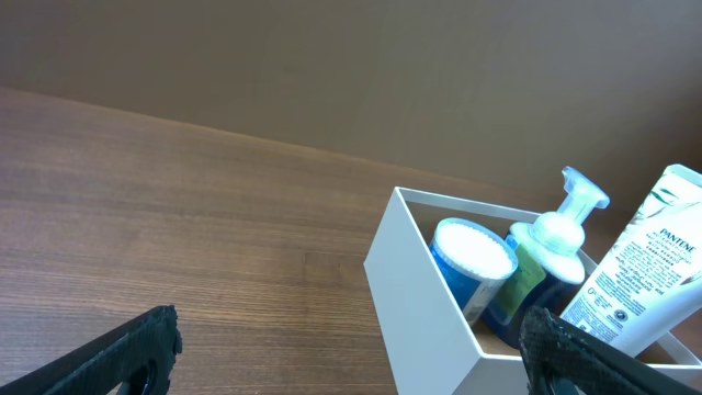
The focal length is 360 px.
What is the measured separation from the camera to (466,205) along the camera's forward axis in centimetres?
37.0

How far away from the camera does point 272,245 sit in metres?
0.381

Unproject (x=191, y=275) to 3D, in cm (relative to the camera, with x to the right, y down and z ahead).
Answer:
(-14.2, 6.9, 31.5)

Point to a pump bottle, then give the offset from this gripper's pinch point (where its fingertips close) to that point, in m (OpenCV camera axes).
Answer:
[559,225], offset (0.187, -0.010, 0.220)

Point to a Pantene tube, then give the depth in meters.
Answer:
[642,273], 0.245 meters

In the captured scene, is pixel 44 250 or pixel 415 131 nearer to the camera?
pixel 44 250

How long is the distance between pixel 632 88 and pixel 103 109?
909 millimetres

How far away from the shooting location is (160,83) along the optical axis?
0.532 m

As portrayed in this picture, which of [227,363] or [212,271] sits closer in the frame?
[227,363]

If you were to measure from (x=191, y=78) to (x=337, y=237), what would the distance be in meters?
0.338

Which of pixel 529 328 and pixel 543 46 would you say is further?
pixel 543 46

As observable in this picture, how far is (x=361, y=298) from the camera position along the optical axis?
1.154 ft

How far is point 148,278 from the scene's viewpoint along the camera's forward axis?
30.1 cm

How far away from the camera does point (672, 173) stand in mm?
246

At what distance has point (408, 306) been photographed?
0.282m

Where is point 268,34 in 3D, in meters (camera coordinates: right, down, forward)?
(-0.122, -0.240, 0.518)

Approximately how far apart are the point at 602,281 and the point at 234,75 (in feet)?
1.719

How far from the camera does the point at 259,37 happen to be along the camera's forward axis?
518mm

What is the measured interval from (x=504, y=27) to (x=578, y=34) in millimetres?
137
